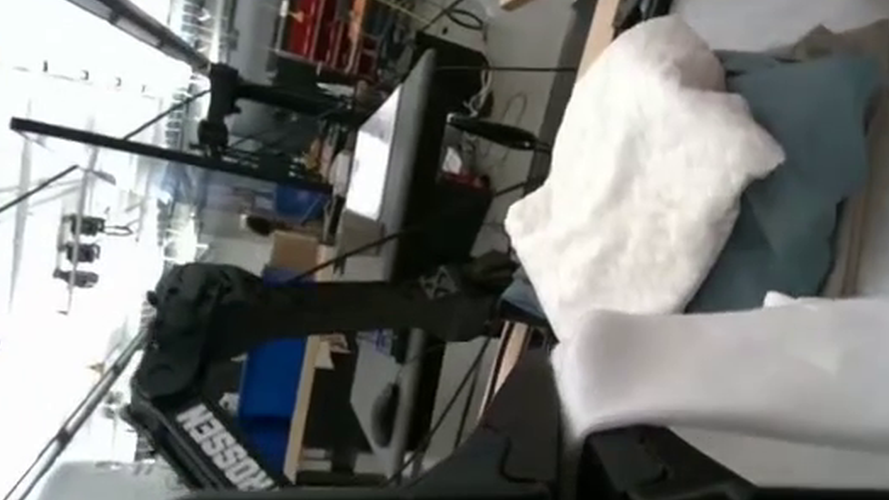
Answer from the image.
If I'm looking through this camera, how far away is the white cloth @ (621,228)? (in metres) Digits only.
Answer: 0.402
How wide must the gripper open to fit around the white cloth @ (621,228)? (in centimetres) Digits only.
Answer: 22.4
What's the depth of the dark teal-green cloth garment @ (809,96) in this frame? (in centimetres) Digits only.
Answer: 31.4
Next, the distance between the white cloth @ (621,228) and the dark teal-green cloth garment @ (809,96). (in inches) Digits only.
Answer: 5.6
